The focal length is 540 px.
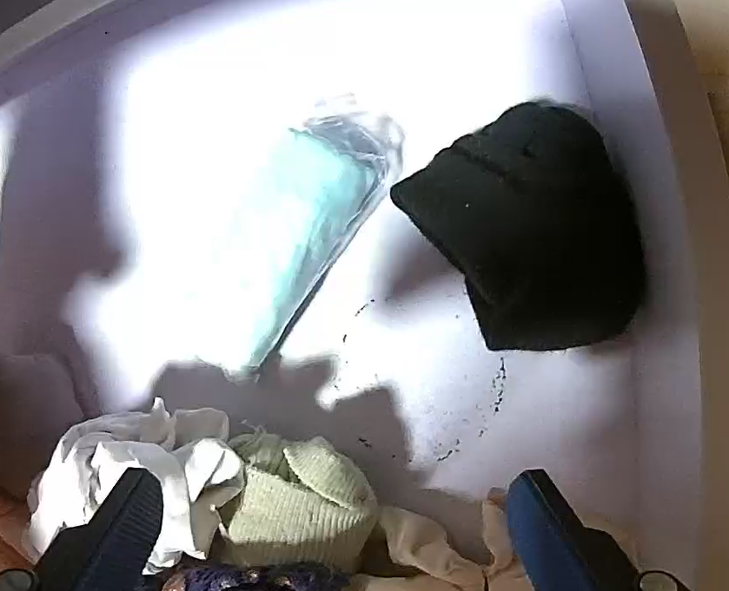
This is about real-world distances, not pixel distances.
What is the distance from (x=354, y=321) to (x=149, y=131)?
0.501 ft

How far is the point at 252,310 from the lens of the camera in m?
0.225

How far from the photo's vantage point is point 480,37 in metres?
0.222

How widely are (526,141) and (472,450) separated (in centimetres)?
12.7

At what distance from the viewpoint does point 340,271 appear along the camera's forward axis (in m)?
0.233

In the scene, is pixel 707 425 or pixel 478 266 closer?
pixel 707 425

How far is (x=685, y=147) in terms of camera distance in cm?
13.1

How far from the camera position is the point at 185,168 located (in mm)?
254

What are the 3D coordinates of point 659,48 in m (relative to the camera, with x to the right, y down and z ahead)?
(0.090, -0.076, 0.132)

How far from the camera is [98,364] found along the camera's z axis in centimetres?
26.3

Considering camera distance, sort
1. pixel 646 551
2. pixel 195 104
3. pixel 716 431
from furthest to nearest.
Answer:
pixel 195 104
pixel 646 551
pixel 716 431

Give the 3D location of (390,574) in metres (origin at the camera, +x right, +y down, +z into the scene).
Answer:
(0.012, 0.119, 0.206)

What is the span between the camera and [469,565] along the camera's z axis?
0.193 m

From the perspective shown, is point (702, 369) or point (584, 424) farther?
point (584, 424)

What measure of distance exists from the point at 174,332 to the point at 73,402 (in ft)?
0.269

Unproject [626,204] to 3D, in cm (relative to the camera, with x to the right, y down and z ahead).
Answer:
(9.7, -3.4, 17.8)

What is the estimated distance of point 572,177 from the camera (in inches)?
7.01

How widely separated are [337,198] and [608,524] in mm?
179

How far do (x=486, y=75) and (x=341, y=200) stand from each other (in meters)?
0.090

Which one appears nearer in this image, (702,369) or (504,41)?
(702,369)

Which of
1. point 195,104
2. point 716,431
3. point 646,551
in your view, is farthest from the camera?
point 195,104

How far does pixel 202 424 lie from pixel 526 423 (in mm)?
136

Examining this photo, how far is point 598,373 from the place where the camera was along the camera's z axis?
0.677 feet
